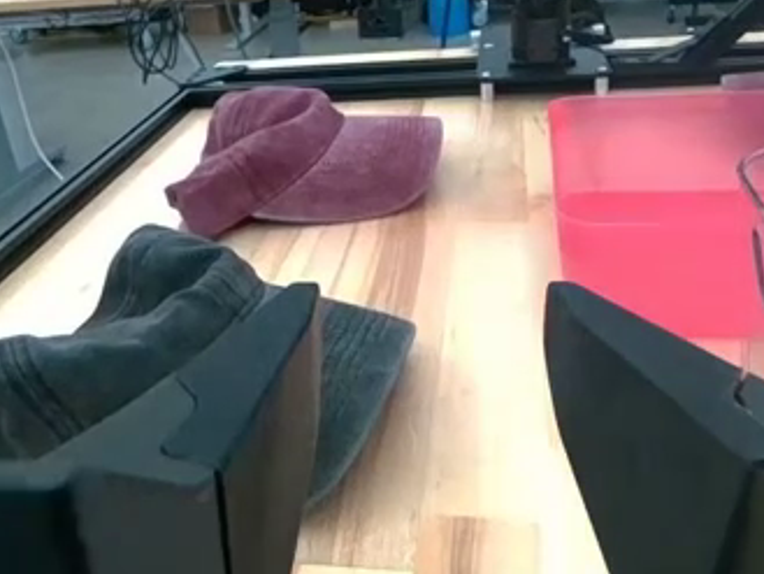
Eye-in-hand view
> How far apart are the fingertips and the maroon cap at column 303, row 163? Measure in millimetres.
Something like 426 millimetres.
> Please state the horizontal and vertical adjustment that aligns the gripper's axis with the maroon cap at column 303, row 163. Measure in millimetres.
Shift 58 millimetres left and 108 millimetres down.
